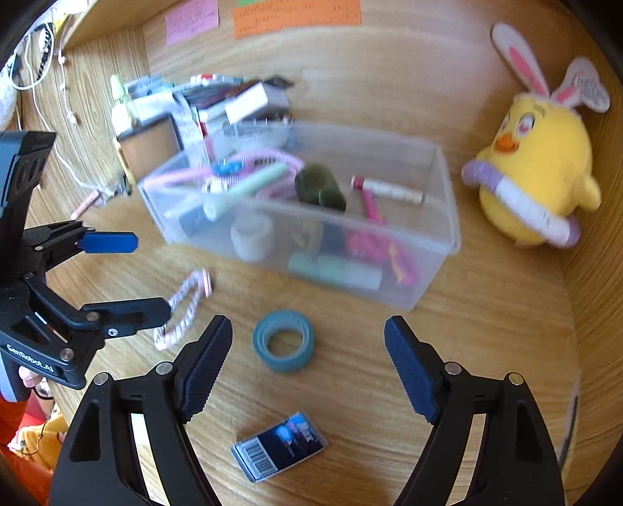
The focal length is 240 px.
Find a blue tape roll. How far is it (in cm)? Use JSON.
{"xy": [275, 322], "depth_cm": 15.6}
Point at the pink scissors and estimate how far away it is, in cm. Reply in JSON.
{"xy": [366, 246], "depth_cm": 13.6}
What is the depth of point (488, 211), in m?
0.203
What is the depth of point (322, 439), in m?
0.107
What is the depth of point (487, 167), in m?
0.172
